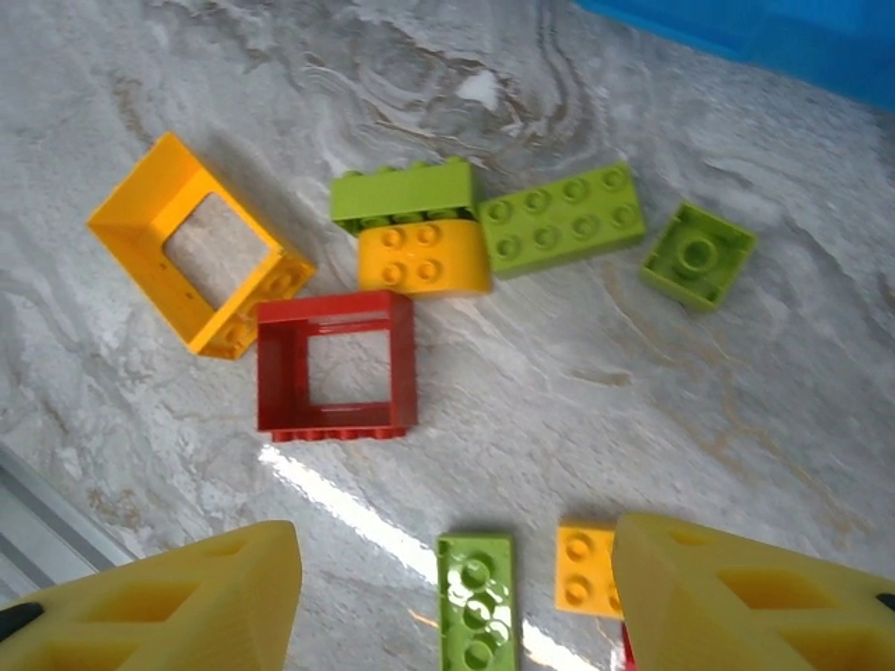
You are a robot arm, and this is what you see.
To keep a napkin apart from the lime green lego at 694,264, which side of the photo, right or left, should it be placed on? Left
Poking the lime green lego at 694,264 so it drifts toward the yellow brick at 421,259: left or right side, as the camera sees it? Right
